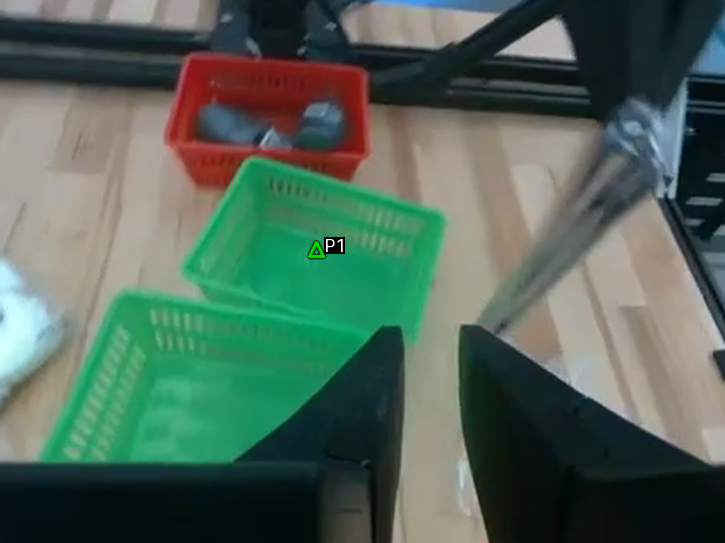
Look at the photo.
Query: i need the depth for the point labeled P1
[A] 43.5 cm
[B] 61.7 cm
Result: A
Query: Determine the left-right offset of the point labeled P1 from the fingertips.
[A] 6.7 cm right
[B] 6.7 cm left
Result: B
